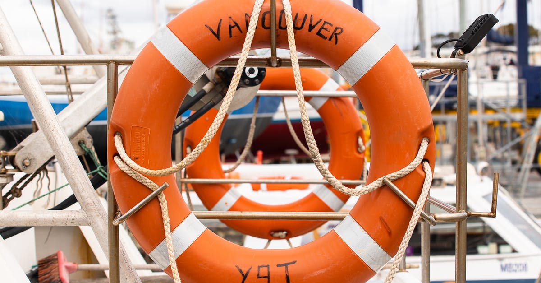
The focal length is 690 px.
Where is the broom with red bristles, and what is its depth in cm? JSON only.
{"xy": [55, 269], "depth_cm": 234.2}
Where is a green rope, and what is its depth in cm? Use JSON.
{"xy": [56, 189], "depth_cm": 214.2}
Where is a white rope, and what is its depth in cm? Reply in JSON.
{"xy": [164, 213], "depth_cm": 170.8}
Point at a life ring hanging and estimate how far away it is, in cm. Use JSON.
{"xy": [314, 200], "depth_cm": 261.5}
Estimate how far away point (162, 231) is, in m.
1.73
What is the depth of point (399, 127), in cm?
174.5
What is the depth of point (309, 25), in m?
1.73
